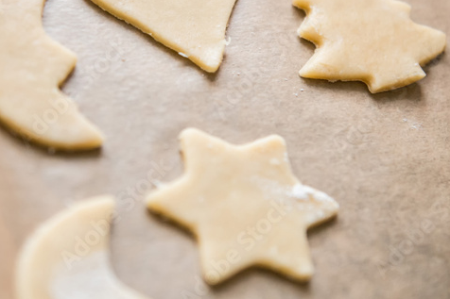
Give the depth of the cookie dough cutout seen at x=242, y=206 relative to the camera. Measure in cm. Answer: 25.6 centimetres
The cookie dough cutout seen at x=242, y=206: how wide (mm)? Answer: 47 millimetres
